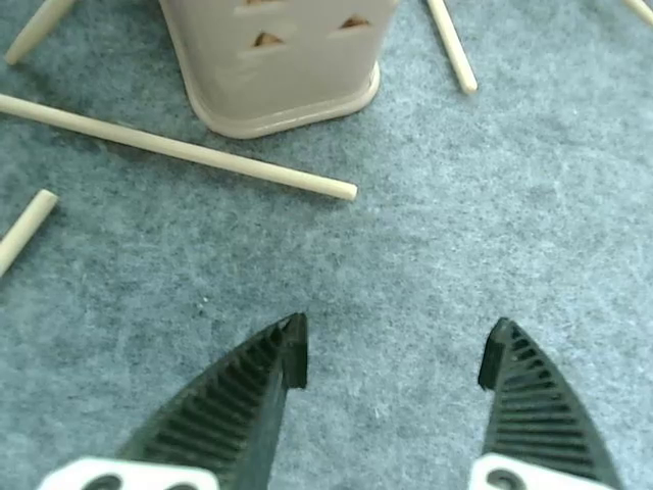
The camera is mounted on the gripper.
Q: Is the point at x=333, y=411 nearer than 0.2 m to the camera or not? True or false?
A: true
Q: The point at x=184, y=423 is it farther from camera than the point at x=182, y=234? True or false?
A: false
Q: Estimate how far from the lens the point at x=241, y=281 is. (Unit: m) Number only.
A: 0.156
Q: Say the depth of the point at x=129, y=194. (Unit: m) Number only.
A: 0.158
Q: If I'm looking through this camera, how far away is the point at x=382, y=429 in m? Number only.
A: 0.150
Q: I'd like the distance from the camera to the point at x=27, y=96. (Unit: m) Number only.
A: 0.161
